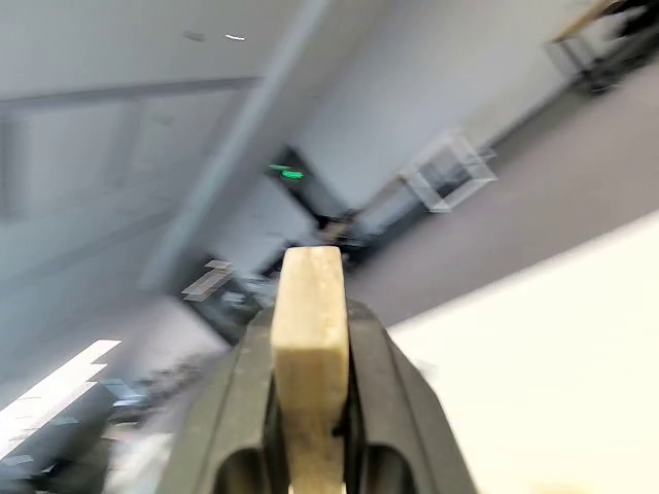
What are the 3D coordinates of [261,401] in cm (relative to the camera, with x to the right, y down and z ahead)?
(-1.3, 2.6, 6.0)

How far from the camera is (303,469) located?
0.070 m

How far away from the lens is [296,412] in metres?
0.064

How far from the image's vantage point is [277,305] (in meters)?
0.068

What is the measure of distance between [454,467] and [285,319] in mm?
40

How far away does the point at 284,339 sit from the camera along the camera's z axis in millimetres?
60

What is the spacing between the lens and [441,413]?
0.198ft

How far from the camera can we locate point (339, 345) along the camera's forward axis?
60mm

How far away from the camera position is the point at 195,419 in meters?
0.059

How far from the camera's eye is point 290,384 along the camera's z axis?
62 millimetres

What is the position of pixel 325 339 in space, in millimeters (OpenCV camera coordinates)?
(0, 14, 60)

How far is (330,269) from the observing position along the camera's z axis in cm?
7.9

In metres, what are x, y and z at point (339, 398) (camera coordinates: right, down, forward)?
(0.002, 0.026, 0.063)

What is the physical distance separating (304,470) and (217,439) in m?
0.025
